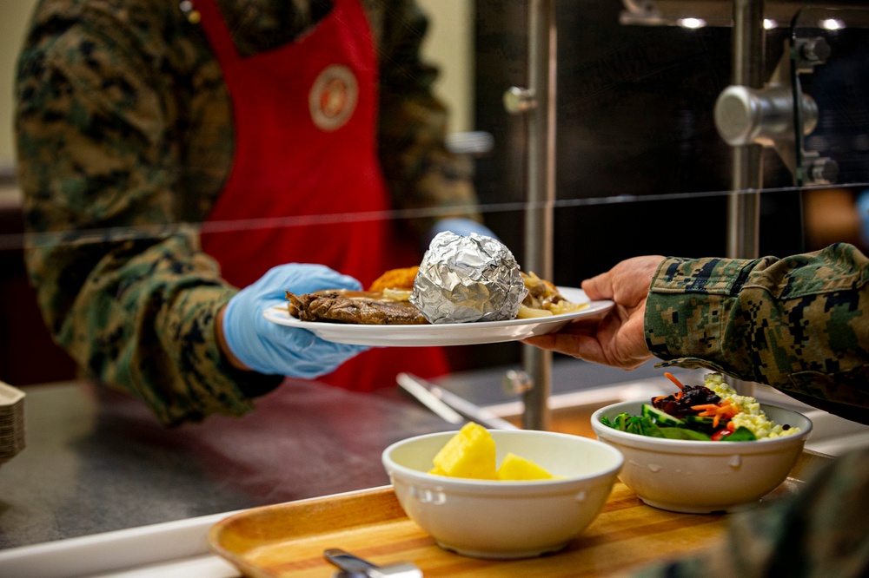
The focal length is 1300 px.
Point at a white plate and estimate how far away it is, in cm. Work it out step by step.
Pixel: (442, 329)
Edge pixels: (268, 318), (612, 305)
Apparent span = sqrt((612 - 268)^2 + (318 - 305)^2) = 344 px
Actual span ≈ 25.0 cm
Depth = focal length * actual span / apparent span = 1300 * 25.0 / 344 = 94.5 cm
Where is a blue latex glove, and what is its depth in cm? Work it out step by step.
Pixel: (277, 338)
Edge pixels: (227, 341), (361, 287)
Apparent span = sqrt((361 - 227)^2 + (341 - 287)^2) = 144 px
Actual span ≈ 14.3 cm
Depth = focal length * actual span / apparent span = 1300 * 14.3 / 144 = 129.1 cm
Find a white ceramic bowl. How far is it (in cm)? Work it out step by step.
Pixel: (506, 501)
Edge pixels: (398, 497), (612, 487)
Apparent span = sqrt((612 - 398)^2 + (497 - 487)^2) = 214 px
Actual span ≈ 13.3 cm
Depth = focal length * actual span / apparent span = 1300 * 13.3 / 214 = 80.8 cm
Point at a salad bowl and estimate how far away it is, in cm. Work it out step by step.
Pixel: (702, 463)
Edge pixels: (598, 438), (792, 466)
Apparent span = sqrt((792 - 598)^2 + (466 - 438)^2) = 196 px
Actual span ≈ 13.3 cm
Depth = focal length * actual span / apparent span = 1300 * 13.3 / 196 = 88.2 cm
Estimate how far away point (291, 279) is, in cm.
129.0
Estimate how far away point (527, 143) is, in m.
1.540
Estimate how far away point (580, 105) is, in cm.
140.8
